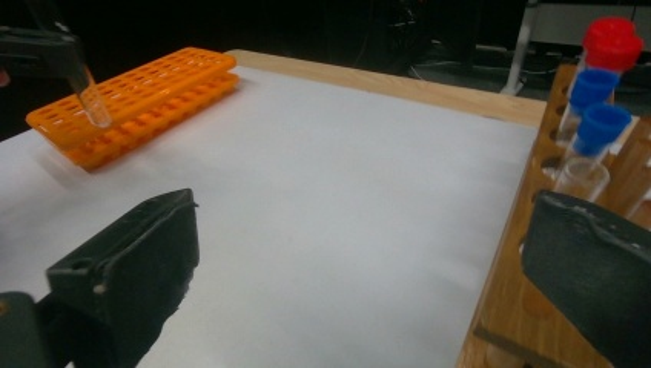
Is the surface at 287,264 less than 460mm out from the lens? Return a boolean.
true
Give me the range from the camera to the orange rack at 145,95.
41cm
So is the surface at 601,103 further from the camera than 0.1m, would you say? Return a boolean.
true
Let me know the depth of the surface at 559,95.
22cm
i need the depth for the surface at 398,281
23cm
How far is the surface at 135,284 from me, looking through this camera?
6cm
